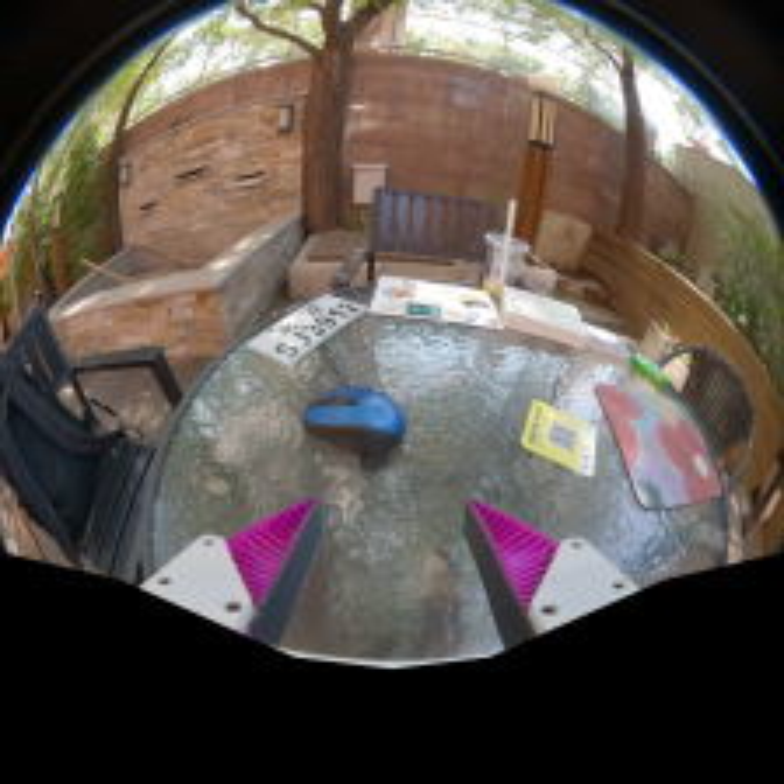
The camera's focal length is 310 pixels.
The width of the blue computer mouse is 2.3 in.
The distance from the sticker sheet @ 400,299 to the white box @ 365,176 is 109.6 in.
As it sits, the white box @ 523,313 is 1.3 in tall.
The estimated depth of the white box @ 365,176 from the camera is 96.7 in.
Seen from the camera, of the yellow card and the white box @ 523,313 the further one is the white box.
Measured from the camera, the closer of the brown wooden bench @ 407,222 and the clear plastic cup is the clear plastic cup.
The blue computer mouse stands 1.4 in high.
